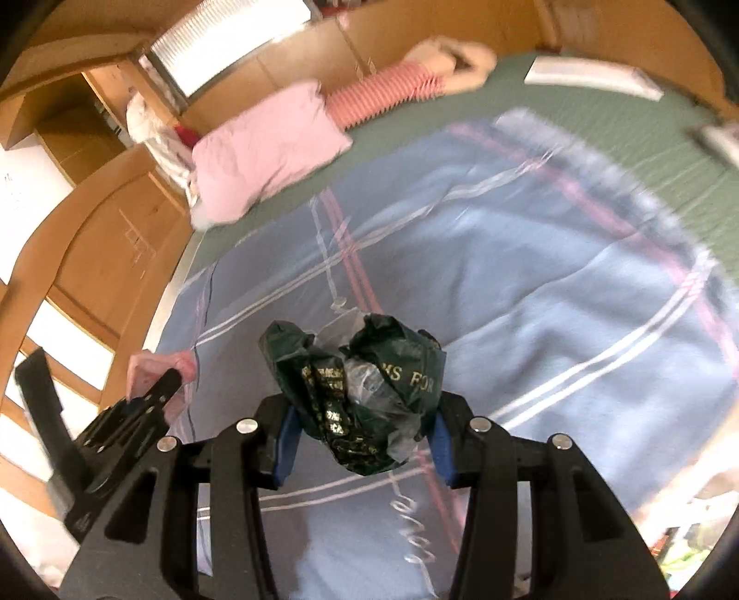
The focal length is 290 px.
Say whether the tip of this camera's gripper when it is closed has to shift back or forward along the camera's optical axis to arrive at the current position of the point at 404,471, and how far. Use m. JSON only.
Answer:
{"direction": "forward", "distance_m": 0.084}

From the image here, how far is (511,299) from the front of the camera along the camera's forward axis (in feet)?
0.861

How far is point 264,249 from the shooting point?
56.3 cm

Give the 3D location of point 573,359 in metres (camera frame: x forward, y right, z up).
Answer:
(0.198, 0.183, -0.053)

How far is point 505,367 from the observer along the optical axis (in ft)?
0.744

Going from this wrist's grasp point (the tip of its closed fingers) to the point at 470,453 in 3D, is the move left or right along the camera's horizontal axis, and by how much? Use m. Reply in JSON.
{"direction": "right", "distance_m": 0.028}

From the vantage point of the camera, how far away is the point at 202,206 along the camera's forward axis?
0.840 meters

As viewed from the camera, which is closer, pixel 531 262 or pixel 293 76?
pixel 531 262

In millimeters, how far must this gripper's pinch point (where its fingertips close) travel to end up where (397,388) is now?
46

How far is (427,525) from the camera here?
174 millimetres

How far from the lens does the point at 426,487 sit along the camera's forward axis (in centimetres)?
19.6

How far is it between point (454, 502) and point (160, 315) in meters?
0.806

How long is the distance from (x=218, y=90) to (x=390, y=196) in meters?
1.152

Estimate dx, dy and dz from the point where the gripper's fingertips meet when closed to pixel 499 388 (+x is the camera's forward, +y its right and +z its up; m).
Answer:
(0.089, 0.115, -0.041)

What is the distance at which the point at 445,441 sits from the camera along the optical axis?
74mm

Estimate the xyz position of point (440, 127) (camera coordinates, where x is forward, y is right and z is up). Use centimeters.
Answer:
(58.4, 18.0, 41.8)

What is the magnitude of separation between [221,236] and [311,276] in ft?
1.676

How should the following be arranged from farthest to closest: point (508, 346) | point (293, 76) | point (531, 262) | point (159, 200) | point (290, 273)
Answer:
point (293, 76)
point (159, 200)
point (290, 273)
point (531, 262)
point (508, 346)

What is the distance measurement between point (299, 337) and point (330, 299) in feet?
0.917

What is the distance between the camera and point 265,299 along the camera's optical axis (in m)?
0.451

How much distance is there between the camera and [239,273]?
21.93 inches

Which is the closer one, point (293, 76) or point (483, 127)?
point (483, 127)

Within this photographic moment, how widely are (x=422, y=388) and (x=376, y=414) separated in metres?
0.017

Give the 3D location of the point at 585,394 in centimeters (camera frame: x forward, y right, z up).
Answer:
(17.5, 18.4, -8.0)

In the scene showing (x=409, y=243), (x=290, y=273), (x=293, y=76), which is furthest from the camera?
(x=293, y=76)

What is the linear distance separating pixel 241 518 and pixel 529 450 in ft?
0.254

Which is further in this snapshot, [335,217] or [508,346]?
[335,217]
